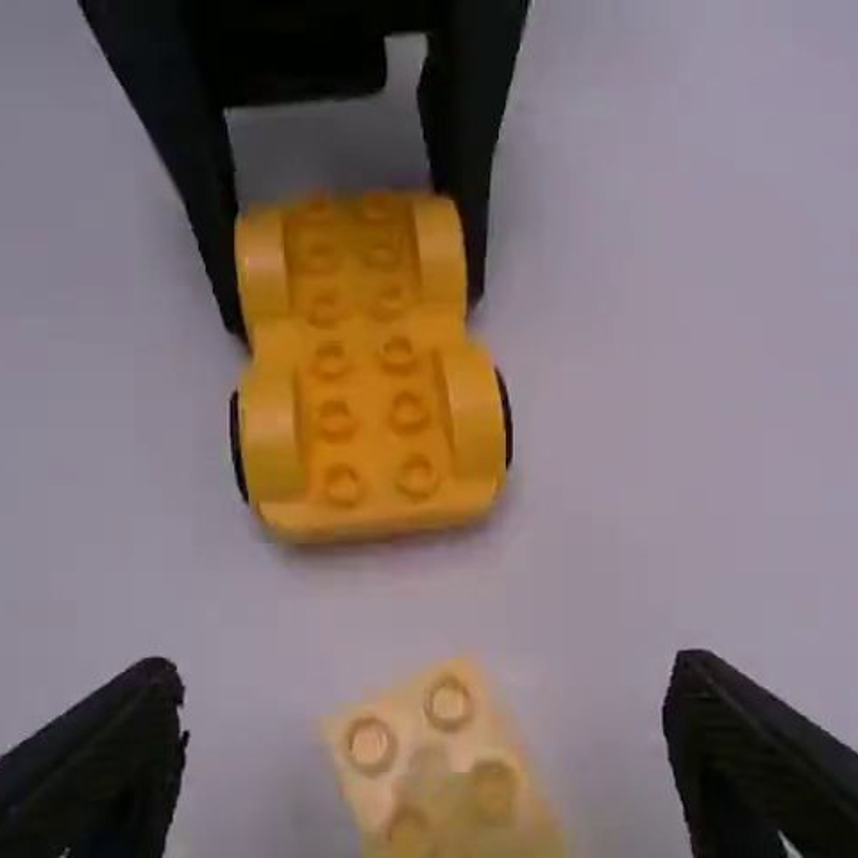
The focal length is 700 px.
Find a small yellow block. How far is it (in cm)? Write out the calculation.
Pixel: (433, 773)
Endpoints: (359, 823), (520, 751)
Apparent size = √((520 − 359)² + (823 − 751)²) = 176 px
Actual size ≈ 3.3 cm
Distance from the camera = focal length × actual size / apparent size = 700 × 3.3 / 176 = 13.1 cm
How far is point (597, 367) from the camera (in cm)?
19.5
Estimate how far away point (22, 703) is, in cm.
15.3
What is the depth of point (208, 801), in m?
0.14
